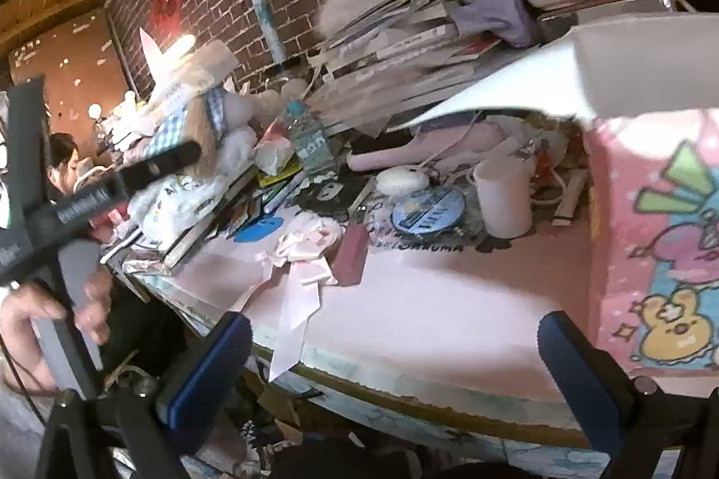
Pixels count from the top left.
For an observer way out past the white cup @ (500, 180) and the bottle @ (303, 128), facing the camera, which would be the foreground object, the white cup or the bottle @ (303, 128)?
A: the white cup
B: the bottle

B

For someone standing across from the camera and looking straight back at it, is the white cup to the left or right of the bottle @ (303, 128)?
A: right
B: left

B

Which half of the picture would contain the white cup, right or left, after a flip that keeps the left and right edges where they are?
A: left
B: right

B

